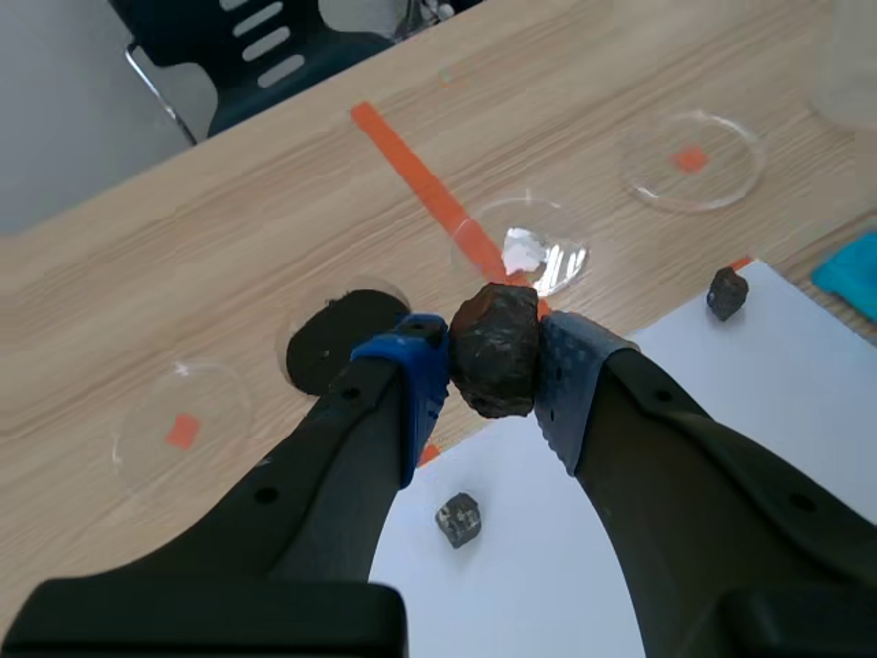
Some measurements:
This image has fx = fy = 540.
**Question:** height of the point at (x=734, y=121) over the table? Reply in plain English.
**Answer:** It's 0 millimetres up.

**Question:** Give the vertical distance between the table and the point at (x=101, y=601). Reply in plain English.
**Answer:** Its height is 219 millimetres.

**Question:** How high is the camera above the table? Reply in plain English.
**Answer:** The camera is at 271 millimetres.

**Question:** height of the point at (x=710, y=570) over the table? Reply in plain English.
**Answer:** It's 177 millimetres up.

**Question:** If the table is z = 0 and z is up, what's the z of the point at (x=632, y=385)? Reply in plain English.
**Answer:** Its height is 174 millimetres.

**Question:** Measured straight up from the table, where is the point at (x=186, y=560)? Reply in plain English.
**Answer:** Its height is 207 millimetres.

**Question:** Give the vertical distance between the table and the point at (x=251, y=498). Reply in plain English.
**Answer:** It's 200 millimetres up.

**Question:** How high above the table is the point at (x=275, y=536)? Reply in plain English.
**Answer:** Its height is 203 millimetres.

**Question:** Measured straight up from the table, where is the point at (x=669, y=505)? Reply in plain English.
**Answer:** It's 172 millimetres up.

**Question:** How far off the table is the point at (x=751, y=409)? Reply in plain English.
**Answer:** It's 0 millimetres up.

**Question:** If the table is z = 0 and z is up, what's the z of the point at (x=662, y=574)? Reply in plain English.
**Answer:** It's 163 millimetres up.

